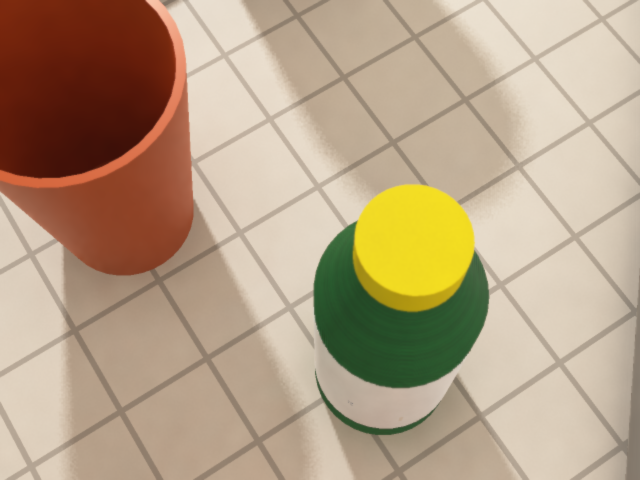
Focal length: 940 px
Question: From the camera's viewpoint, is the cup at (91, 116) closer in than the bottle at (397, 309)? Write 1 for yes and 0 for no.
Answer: 0

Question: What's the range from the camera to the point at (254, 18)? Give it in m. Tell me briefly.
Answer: Around 0.421 metres.

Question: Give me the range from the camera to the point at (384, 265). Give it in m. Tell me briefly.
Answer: Somewhere near 0.232 metres.

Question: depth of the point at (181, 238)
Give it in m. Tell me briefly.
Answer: Approximately 0.374 metres.

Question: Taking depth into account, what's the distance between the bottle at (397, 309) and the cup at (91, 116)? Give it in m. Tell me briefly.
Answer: Somewhere around 0.175 metres.

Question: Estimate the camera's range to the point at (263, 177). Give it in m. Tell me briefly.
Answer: Maybe 0.392 metres.

